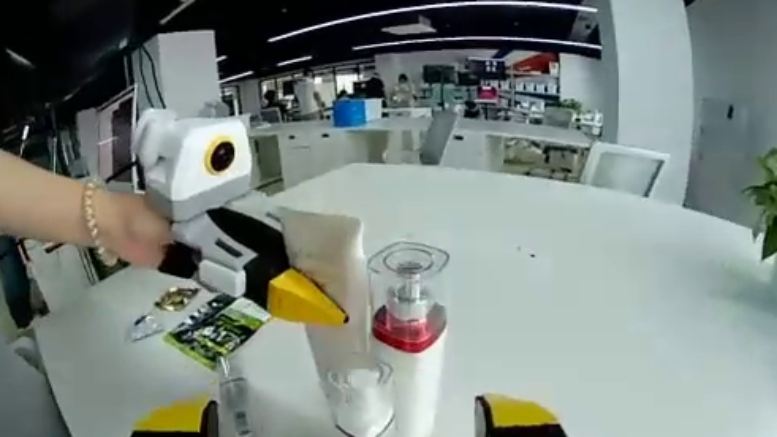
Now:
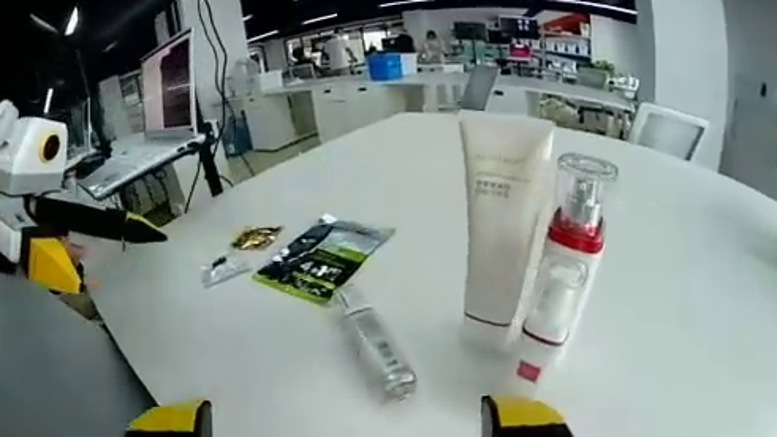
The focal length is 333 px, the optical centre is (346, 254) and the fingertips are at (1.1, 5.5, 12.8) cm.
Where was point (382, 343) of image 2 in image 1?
[240, 413]
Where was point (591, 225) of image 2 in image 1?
[418, 322]
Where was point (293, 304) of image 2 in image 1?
[192, 367]
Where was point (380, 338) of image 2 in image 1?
[241, 408]
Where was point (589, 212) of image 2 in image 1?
[413, 309]
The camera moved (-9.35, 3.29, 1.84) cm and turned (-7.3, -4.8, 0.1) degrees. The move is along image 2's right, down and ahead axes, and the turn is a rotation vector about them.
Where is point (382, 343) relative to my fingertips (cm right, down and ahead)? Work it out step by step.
In image 1: (240, 413)
Lens distortion: too large to triangulate
Estimated depth ≈ 24.7 cm
Right of the camera ≈ 2.7 cm
Down from the camera ≈ 6.8 cm
From the fingertips = (right, down, depth) − fingertips = (2.7, 6.8, 24.7) − (1.1, 5.5, 12.8) = (1.6, 1.3, 11.9) cm
Between the fingers? no
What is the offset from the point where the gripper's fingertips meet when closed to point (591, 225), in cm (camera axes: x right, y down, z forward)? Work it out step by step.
In image 1: (418, 322)
Lens distortion: too large to triangulate
Estimated depth ≈ 15.6 cm
Right of the camera ≈ 14.3 cm
Down from the camera ≈ -1.7 cm
From the fingertips = (right, down, depth) − fingertips = (14.3, -1.7, 15.6) − (1.1, 5.5, 12.8) = (13.2, -7.2, 2.8) cm
Between the fingers? no
